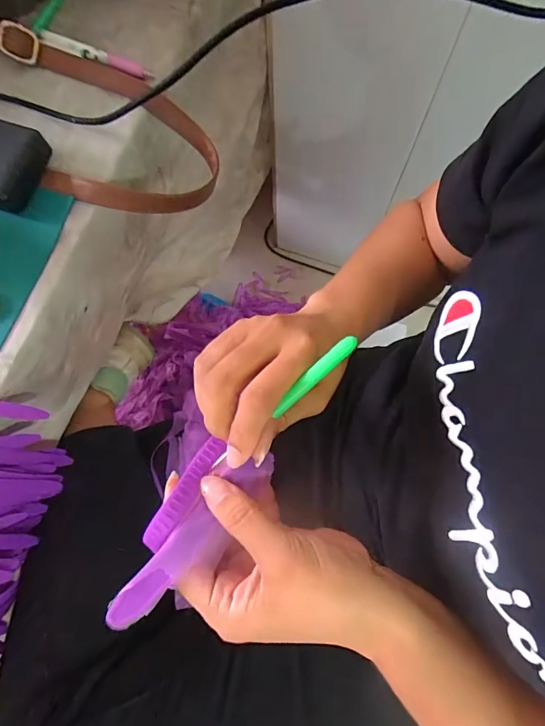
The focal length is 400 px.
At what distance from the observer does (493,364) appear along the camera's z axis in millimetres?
225

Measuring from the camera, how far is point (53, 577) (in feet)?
1.115

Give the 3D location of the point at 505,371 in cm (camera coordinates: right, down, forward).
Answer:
(12.9, 0.5, 21.9)

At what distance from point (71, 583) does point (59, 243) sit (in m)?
0.288

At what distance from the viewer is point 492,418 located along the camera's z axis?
8.58 inches

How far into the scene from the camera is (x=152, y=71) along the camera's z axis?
0.375 m

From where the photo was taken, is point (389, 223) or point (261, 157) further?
point (261, 157)

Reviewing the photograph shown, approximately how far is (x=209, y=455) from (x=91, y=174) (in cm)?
28.9

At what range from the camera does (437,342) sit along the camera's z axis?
26.1cm

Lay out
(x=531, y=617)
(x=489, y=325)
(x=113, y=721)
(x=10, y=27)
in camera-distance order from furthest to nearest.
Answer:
1. (x=10, y=27)
2. (x=113, y=721)
3. (x=489, y=325)
4. (x=531, y=617)

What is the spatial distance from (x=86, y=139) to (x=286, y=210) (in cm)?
59.9

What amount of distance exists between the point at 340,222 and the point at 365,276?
0.578 m

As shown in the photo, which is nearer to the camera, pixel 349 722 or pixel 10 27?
pixel 349 722

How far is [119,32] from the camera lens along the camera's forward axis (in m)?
0.388

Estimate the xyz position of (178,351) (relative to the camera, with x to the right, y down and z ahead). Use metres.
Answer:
(-0.194, -0.024, 0.830)

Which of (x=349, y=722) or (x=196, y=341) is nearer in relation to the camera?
(x=349, y=722)

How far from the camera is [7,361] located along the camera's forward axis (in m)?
0.320

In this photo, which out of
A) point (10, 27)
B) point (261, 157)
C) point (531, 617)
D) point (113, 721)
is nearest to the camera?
point (531, 617)

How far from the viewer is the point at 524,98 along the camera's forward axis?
23.5 centimetres

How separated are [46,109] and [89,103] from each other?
4.0 centimetres

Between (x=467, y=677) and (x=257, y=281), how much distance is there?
39.58 inches

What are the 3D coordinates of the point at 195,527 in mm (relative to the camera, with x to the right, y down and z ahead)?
(-42, 90, 217)

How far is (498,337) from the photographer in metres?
0.226
